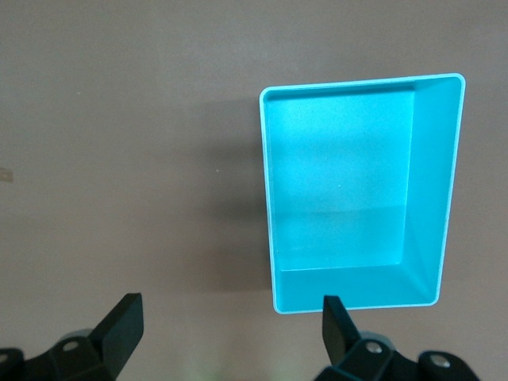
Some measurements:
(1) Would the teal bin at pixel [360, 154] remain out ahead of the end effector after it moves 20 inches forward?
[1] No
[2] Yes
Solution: [1]
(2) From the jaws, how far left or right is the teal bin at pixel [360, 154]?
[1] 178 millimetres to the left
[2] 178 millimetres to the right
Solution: [2]
